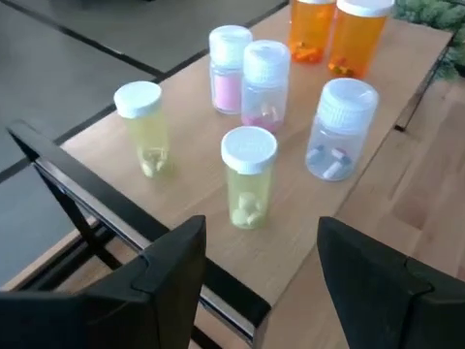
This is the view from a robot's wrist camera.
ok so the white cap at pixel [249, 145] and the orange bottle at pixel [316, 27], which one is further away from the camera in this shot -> the orange bottle
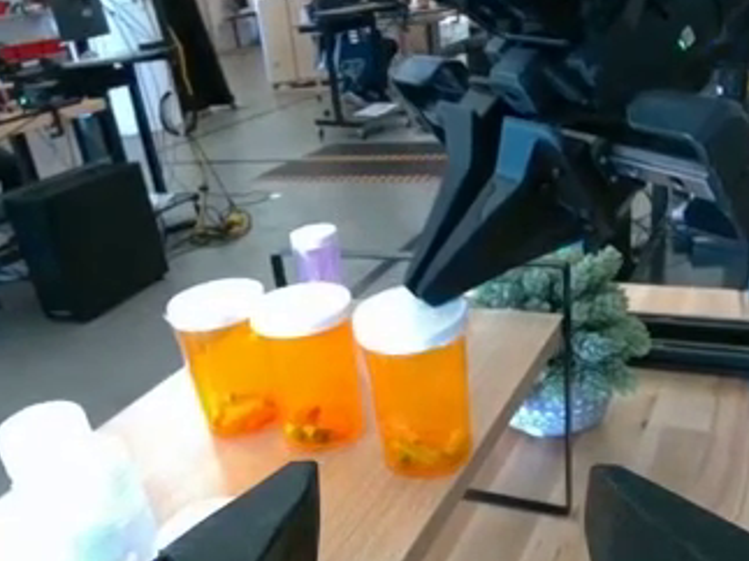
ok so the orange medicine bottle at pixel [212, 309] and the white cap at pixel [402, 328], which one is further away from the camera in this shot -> the orange medicine bottle
